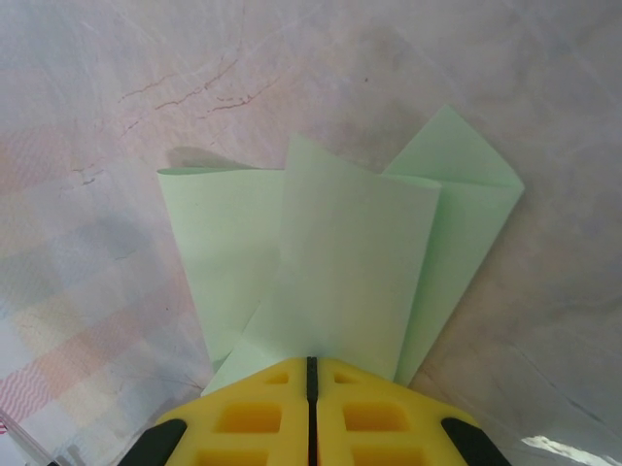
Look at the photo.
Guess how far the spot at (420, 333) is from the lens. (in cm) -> 7.1
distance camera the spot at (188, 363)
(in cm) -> 13.5
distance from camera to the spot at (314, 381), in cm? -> 7.7
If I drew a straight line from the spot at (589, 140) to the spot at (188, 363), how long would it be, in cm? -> 13.1
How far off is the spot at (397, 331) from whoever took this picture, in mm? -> 73
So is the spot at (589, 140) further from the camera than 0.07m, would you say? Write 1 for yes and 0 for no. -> 0
